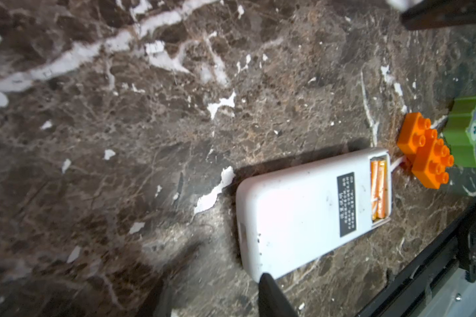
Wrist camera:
Prompt: To bring the orange studded brick at pixel [424, 152] within the gripper's grasp, should the gripper travel toward the camera image's right side?
A) no
B) yes
Response: B

Prompt: If the image were cropped to keep only x >= width / 2, would the green owl toy at pixel [469, 134] be cut out?
A) no
B) yes
Response: A

Prompt: Which vertical rule-of-thirds line is the orange studded brick at pixel [424, 152] farther from: left or right?
A) right
B) left
Response: B

